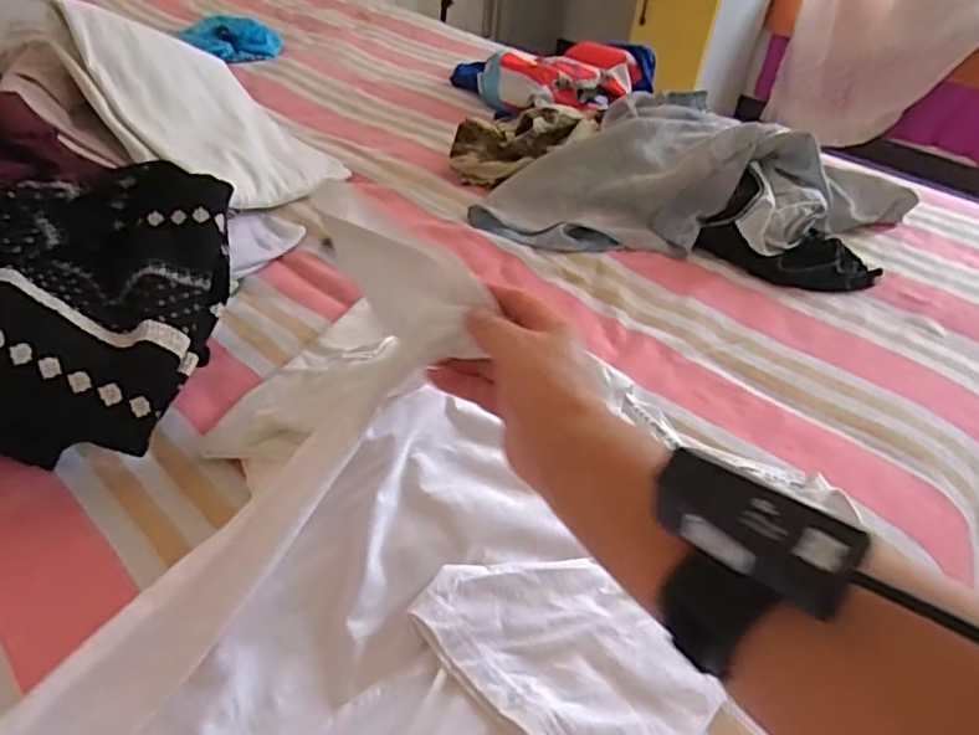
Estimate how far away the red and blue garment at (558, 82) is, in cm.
118.9
